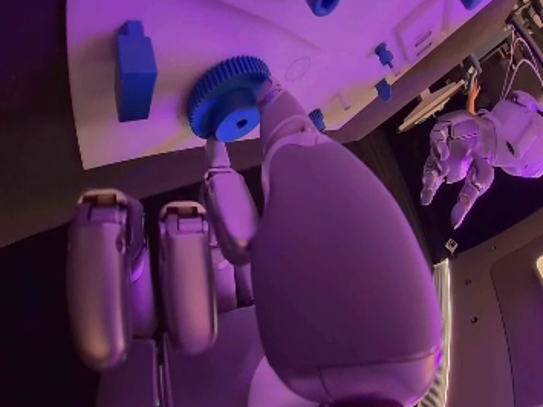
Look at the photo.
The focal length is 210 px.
Question: After turning the image 90 degrees clockwise, is the round blue toothed gear below or above the blue block seen at [136, 71]? Return JSON.
Answer: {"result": "below"}

Question: If the robot visits the round blue toothed gear first and then the blue block seen at [136, 71], which way does it travel between them, left or right? Return JSON.
Answer: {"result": "left"}

Question: If the gripper traveled in a straight line from the camera to each object, which trip would be shorter, the round blue toothed gear or the blue block seen at [136, 71]? Return JSON.
Answer: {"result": "the blue block"}

Question: Pulled directly away from the camera, would the round blue toothed gear lead the way ahead of the blue block seen at [136, 71]? Return JSON.
Answer: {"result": "yes"}

